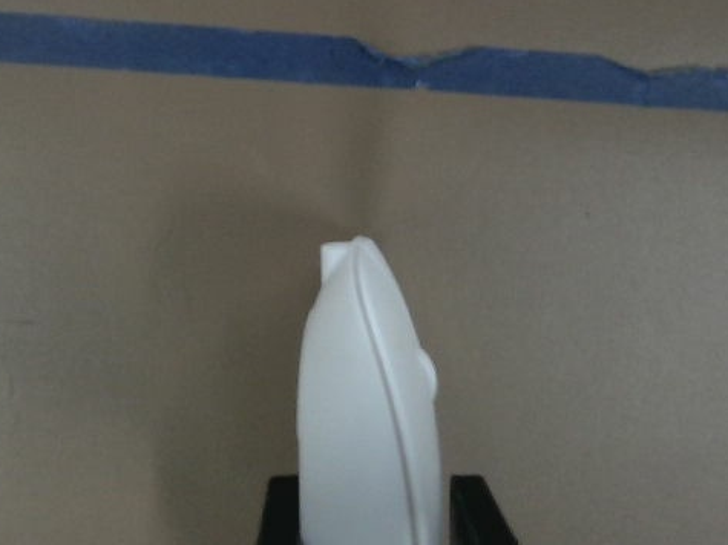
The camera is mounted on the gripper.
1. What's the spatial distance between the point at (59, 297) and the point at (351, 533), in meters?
Approximately 0.08m.
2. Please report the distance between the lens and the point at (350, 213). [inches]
The camera is 6in from the point at (350, 213).
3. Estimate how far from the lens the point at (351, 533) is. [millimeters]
Somewhere near 127mm.
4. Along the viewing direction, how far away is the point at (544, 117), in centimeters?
It's 16cm away.
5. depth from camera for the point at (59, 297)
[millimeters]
Around 154mm.
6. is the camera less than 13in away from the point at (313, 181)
yep
